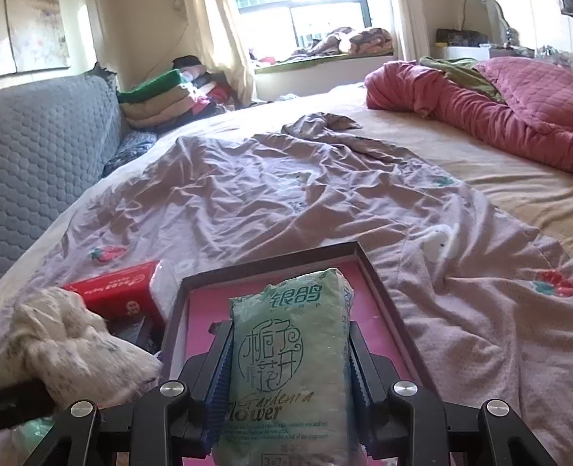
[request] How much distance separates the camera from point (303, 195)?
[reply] 23.4 in
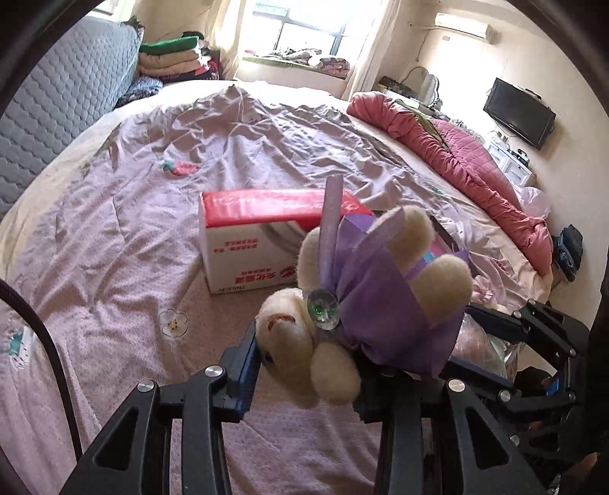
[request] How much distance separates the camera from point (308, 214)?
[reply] 8.4 in
